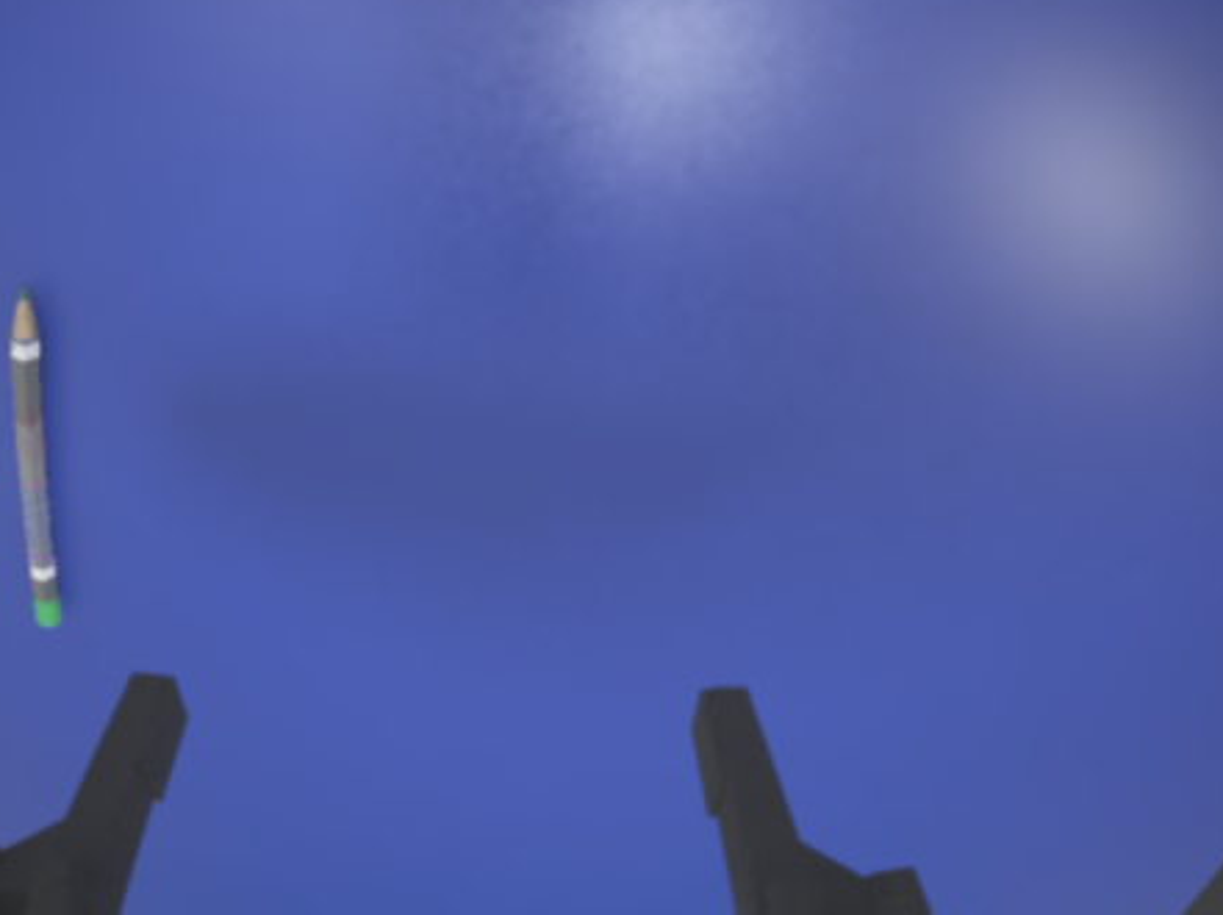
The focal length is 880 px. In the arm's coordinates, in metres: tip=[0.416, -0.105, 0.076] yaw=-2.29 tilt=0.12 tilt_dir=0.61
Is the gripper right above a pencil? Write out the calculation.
Pencil: at (34, 461)
Going straight down, the gripper lands at: (504, 406)
Gap right in the picture: about -0.145 m
Gap up in the picture: about -0.026 m
Picture right, in the arm's axes = (cos(yaw), sin(yaw)) = (cos(-2.29), sin(-2.29)) = (-0.659, -0.752)
Picture up, in the arm's axes = (-sin(yaw), cos(yaw)) = (0.752, -0.659)
Move = gap right * picture right + gap up * picture up = -0.145 * (-0.659, -0.752) + (-0.026) * (0.752, -0.659) = (0.076, 0.126) m
Target = tip + move = (0.416, -0.105) + (0.076, 0.126) = (0.492, 0.021) m
Distance to move = sqrt(0.076^2 + 0.126^2) = 0.147 m
Lined up (within 0.02 m)? 0.147 >= 0.02, so no
